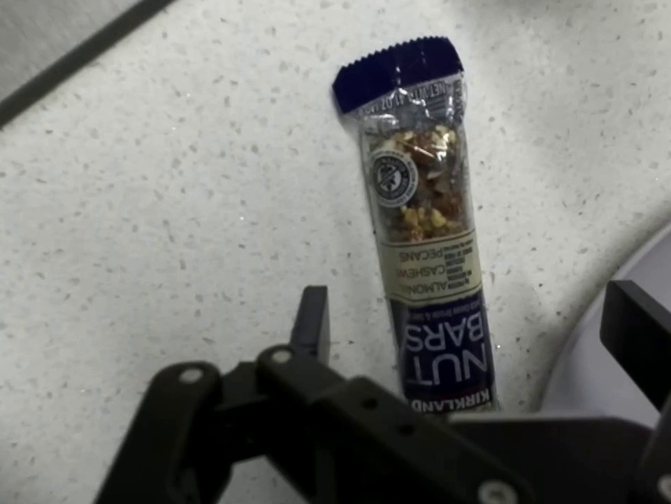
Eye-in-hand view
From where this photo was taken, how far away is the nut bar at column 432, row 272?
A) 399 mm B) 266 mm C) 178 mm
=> C)
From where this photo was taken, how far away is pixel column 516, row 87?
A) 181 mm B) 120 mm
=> A)
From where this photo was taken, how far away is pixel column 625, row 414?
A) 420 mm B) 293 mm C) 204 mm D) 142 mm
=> C)
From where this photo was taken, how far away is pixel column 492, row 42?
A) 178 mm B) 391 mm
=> A)
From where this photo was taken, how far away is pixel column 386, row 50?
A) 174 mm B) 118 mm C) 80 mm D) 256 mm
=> A)
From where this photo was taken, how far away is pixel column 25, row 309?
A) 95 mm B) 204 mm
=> B)
